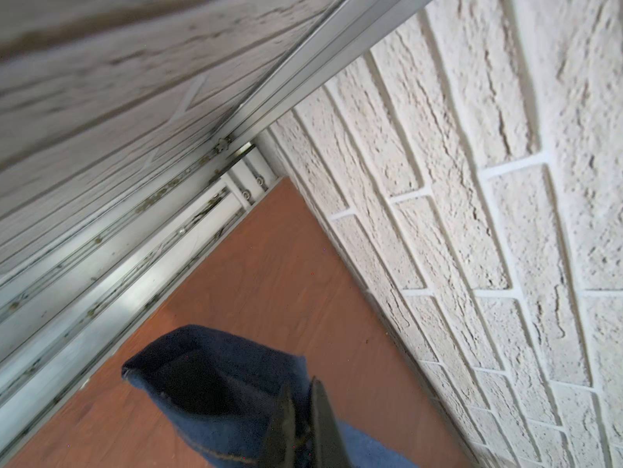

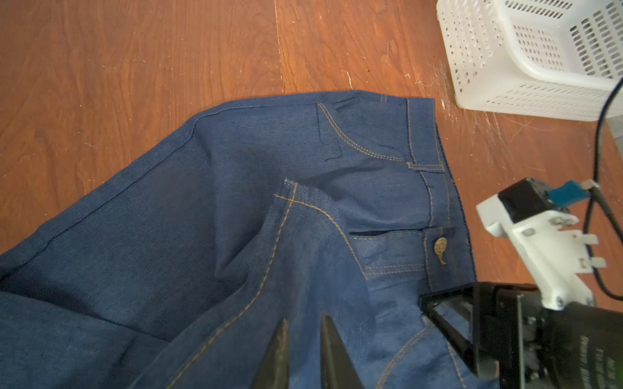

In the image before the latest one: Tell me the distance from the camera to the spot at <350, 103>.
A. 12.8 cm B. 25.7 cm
B. 25.7 cm
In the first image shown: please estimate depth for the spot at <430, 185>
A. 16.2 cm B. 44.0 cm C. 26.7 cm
C. 26.7 cm
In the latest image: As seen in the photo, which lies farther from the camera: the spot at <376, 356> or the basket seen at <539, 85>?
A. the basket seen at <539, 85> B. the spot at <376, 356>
A. the basket seen at <539, 85>
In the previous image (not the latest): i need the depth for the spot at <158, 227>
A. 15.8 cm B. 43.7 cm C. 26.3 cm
C. 26.3 cm
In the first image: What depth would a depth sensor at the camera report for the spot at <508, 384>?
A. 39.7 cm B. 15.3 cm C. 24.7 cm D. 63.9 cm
A. 39.7 cm
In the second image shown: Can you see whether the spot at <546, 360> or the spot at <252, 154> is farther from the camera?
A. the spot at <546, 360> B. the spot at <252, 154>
B. the spot at <252, 154>
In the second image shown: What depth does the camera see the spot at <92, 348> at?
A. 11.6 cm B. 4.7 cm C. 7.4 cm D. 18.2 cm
D. 18.2 cm
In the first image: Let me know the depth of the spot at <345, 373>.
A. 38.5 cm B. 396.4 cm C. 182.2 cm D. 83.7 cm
A. 38.5 cm
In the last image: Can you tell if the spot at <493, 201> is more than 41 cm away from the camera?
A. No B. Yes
A. No
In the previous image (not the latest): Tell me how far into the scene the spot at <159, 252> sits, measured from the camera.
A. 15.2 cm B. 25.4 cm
B. 25.4 cm
